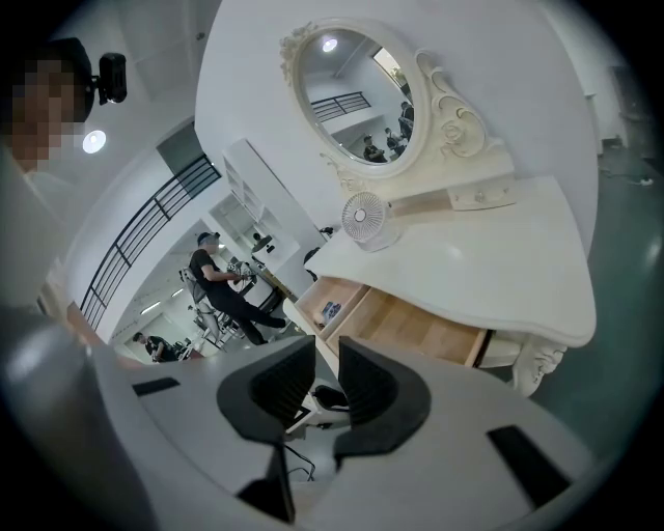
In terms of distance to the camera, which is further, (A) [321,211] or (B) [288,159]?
(A) [321,211]

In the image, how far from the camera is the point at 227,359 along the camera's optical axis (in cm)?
6.5

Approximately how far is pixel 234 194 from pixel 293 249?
1294 mm

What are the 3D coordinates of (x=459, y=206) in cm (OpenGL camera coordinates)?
(34.8, 15.1, -34.3)

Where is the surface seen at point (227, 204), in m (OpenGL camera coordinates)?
(-2.450, 1.378, -3.239)

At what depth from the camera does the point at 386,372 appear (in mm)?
63

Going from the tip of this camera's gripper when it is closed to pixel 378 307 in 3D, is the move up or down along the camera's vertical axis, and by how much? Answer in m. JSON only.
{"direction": "down", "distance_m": 0.089}

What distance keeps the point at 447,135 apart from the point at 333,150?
491mm

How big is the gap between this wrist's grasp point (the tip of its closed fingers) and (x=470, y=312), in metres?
0.23

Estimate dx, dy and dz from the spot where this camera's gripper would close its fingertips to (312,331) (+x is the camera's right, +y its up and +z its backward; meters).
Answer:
(-0.047, -0.158, -0.349)

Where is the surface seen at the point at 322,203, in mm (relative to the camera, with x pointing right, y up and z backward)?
(-62, 438, -1128)

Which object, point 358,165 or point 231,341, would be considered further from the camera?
point 231,341

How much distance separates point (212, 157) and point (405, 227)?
398.8 cm

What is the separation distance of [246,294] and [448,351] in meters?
2.90

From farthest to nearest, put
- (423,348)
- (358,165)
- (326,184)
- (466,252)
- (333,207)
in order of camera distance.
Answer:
(333,207) → (326,184) → (358,165) → (423,348) → (466,252)

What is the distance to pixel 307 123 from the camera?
1.914 feet

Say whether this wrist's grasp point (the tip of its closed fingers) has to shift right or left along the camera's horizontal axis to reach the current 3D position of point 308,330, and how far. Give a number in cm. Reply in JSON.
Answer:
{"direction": "left", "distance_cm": 6.3}

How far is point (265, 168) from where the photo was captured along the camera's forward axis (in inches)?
50.08

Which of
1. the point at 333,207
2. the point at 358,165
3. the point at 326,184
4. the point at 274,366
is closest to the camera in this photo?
the point at 274,366

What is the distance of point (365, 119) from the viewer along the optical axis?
47.3 cm

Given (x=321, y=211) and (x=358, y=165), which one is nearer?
(x=358, y=165)

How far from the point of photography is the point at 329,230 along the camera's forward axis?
119.4cm

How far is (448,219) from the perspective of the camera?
36.3 centimetres

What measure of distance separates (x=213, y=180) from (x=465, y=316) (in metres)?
4.58

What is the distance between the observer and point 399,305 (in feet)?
1.43

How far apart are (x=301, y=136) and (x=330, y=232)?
69.4 cm

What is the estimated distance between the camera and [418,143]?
37.6cm
